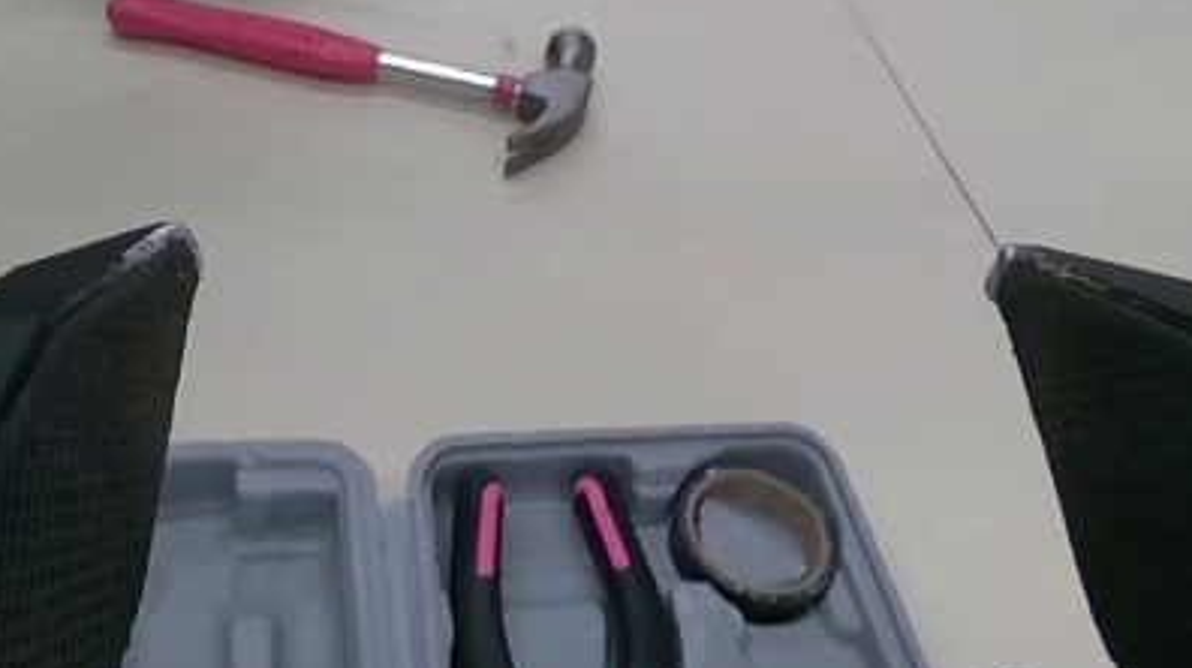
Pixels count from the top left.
Prompt: In the real world, how wide is the tape roll? Reply in plain English.
Response: 0.043 metres or so.

Prompt: From the camera, how far is the tape roll? Reply in plain English.
Response: Estimated at 0.316 metres.

